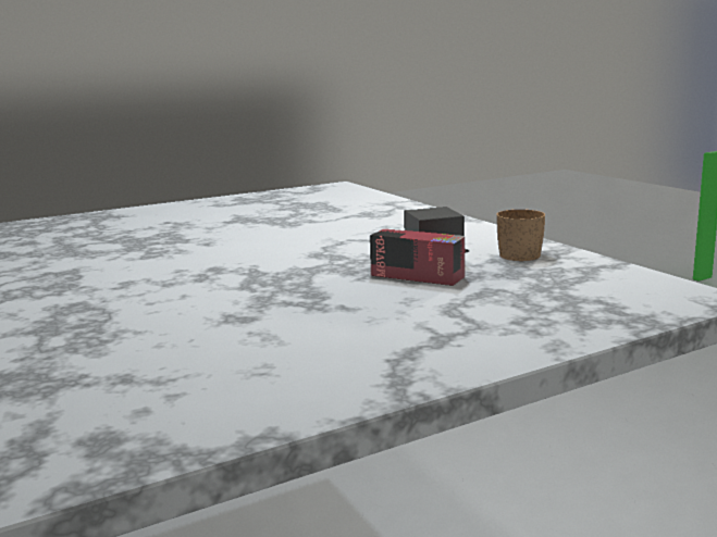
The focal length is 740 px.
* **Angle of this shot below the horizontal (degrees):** 16
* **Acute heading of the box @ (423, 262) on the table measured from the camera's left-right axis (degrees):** 29
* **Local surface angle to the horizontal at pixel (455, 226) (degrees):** 90
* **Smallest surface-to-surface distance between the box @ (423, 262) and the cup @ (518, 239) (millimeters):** 92
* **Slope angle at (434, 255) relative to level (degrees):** 90
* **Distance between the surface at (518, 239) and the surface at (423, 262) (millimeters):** 147
